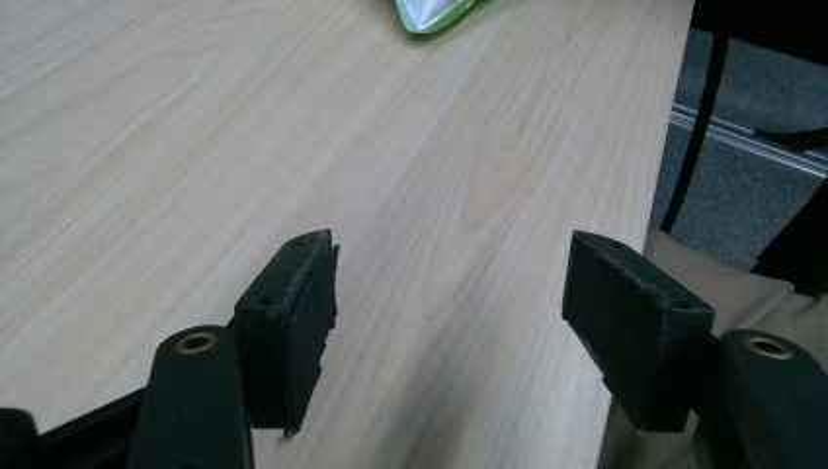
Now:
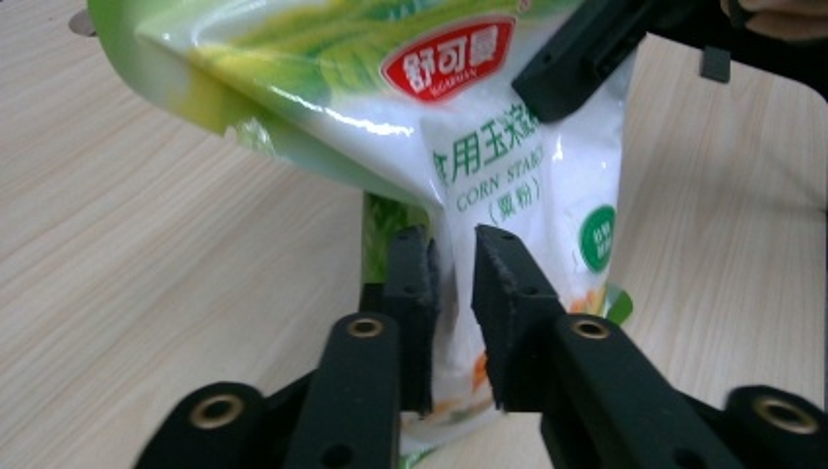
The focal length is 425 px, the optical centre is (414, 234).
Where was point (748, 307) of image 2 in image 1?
[605, 92]
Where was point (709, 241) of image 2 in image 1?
[576, 46]
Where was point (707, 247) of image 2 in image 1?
[573, 50]
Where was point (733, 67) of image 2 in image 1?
out of view
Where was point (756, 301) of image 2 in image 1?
[613, 88]
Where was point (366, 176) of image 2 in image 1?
out of view
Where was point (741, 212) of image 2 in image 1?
[609, 25]
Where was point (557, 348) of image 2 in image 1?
on the gripper
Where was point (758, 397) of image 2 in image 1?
on the gripper
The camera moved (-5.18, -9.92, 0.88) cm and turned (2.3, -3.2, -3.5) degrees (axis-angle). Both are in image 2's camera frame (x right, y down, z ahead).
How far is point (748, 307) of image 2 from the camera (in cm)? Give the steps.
Same point in image 1: (605, 92)
Lens distortion: small
Corrected for the turn = (605, 92) rotated by (-2.3, 3.2, 3.5) degrees = (640, 120)
Parallax in y = 120 - 307 = -187 px
Pixels from centre = 120 - 234 = -114 px
Depth = (focal length × move down - pixels from centre × move ahead) / parallax = (425 × (-9.92) - (-114) × 0.88) / (-187) = (-4216 - (-100.32)) / (-187) = -4115.68 / (-187) = 22.0 cm
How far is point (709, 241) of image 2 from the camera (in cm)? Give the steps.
Same point in image 1: (576, 46)
Lens distortion: small
Corrected for the turn = (576, 46) rotated by (-2.3, 3.2, 3.5) degrees = (612, 73)
Parallax in y = 73 - 241 = -168 px
Pixels from centre = 73 - 234 = -161 px
Depth = (focal length × move down - pixels from centre × move ahead) / parallax = (425 × (-9.92) - (-161) × 0.88) / (-168) = (-4216 - (-141.68)) / (-168) = -4074.32 / (-168) = 24.3 cm
